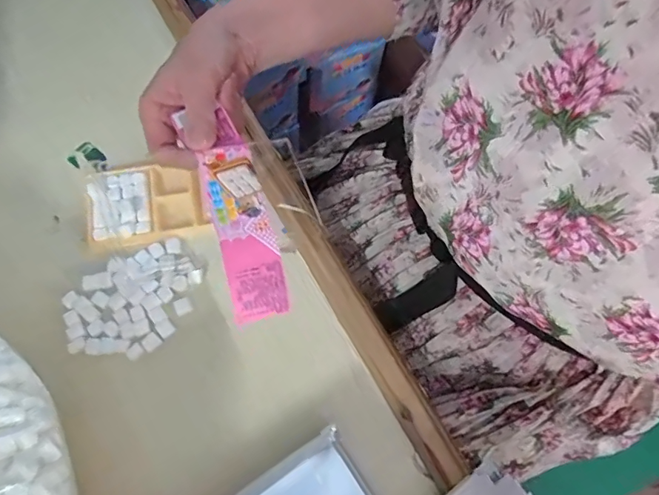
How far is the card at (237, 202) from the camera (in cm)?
28.6
